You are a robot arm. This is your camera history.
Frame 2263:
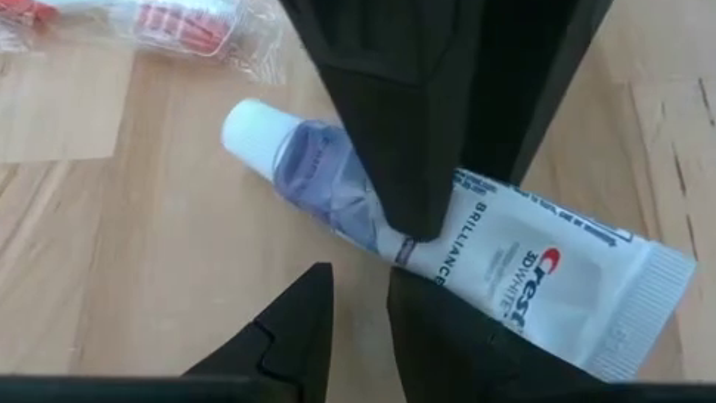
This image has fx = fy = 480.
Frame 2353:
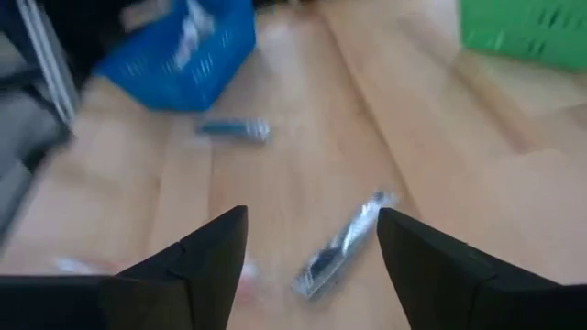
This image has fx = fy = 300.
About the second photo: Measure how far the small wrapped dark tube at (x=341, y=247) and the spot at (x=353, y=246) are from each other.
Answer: 7 mm
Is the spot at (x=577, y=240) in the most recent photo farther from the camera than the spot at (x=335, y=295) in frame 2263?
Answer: yes
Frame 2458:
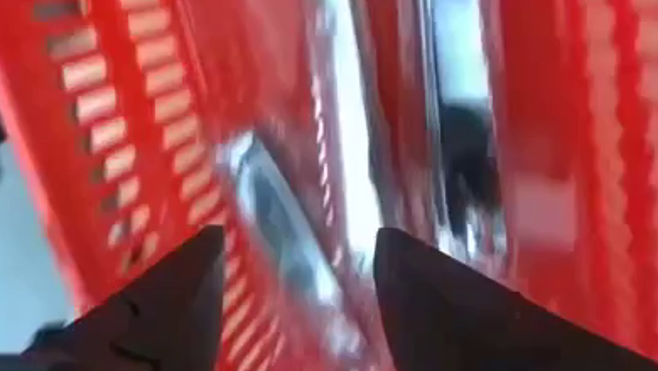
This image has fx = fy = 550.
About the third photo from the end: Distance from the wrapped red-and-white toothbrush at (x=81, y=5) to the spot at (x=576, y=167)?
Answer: 166 mm
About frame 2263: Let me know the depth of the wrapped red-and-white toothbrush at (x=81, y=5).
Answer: 159 mm
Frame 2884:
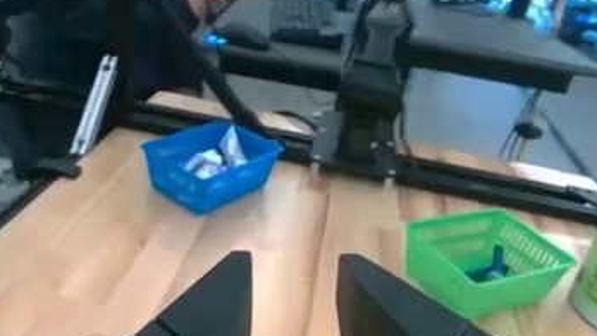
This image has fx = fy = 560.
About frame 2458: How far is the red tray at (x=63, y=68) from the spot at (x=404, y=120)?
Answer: 77 mm
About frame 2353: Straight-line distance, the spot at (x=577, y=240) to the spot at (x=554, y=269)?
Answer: 21 mm
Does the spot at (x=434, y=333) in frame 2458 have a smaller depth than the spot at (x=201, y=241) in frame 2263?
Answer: yes
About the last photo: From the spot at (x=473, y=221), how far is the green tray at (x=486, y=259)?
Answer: 52 mm
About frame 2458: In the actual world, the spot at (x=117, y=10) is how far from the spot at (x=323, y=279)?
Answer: 86 mm
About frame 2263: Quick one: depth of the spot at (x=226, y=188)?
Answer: 130 mm
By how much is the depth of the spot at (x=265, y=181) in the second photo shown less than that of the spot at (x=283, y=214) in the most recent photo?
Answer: 467 mm
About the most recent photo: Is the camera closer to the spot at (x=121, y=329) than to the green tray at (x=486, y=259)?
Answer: yes
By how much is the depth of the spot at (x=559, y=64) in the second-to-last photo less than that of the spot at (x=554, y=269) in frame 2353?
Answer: 21 mm
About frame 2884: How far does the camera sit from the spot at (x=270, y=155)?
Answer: 706 mm
